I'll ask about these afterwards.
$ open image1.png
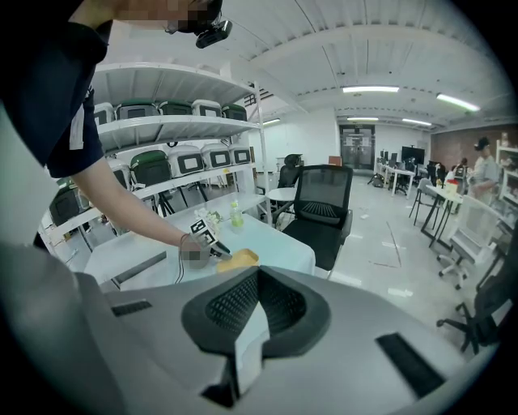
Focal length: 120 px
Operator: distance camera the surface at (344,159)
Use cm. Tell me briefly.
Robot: Roughly 466.8 cm.
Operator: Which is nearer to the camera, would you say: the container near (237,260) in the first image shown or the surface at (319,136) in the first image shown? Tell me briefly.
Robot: The container near (237,260) in the first image shown, by the look of it.
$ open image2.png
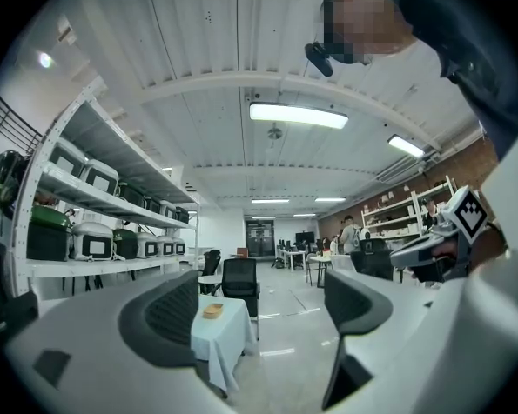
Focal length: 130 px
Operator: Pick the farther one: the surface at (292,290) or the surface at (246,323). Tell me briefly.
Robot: The surface at (292,290), by depth.
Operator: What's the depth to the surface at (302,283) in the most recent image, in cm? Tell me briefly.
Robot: I'd say 311.2 cm.
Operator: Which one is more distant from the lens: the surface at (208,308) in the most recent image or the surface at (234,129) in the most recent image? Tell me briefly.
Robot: The surface at (234,129) in the most recent image is deeper.
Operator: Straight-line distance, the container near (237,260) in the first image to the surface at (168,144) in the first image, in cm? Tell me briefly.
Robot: approx 137.5 cm
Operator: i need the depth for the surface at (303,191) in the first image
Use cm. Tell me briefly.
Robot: Roughly 108.7 cm from the viewpoint.
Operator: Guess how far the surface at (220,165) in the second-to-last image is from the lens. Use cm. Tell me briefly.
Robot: I'd say 111.7 cm.
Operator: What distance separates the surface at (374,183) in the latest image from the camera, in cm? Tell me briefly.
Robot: 339.3 cm or so.
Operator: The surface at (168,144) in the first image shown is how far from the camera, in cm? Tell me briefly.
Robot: Estimated at 105.4 cm.
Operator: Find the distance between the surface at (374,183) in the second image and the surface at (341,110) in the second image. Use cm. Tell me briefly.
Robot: About 333.7 cm apart.
